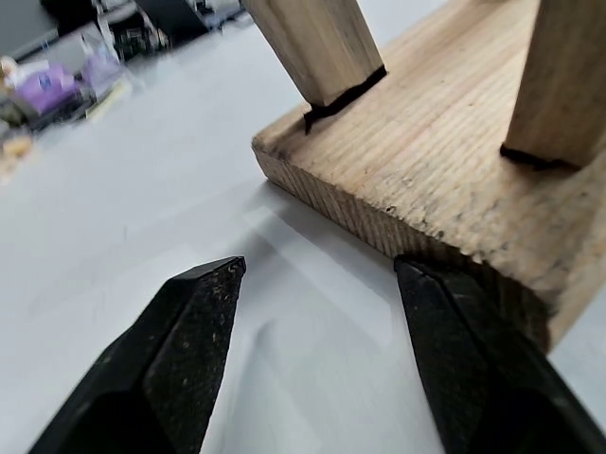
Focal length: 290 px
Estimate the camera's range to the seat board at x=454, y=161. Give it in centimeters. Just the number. 9.6
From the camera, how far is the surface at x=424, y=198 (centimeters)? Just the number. 9.0
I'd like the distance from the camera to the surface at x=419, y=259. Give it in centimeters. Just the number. 8.6
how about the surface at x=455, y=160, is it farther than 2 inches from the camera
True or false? True
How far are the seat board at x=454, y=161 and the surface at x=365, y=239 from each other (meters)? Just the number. 0.042
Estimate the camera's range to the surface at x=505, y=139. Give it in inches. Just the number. 3.6
